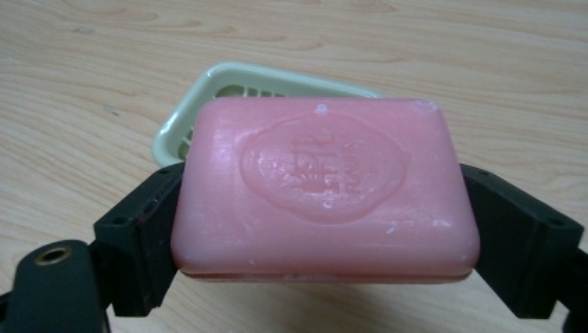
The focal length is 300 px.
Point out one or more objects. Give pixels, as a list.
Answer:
- dish [210, 97]

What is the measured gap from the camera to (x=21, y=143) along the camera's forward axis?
8.63 inches

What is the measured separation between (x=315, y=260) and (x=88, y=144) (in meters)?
0.210

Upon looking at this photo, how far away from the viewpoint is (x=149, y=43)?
0.872ft

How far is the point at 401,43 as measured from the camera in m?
0.236

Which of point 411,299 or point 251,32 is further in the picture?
point 251,32

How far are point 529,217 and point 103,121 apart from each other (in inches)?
9.91

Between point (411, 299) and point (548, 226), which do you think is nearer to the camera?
point (548, 226)

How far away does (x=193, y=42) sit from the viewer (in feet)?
0.856

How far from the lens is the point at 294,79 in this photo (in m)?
0.176

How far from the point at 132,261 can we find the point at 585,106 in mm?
260

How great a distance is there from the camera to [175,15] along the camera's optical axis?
285mm

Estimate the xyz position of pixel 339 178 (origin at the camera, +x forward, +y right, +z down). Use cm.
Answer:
(7.8, 1.2, 0.3)

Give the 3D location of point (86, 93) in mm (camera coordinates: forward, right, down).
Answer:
(240, -166, -58)

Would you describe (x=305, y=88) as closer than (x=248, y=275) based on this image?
No

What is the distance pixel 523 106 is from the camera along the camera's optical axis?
0.194 m

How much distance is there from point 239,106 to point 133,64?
213mm

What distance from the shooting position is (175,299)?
152 mm
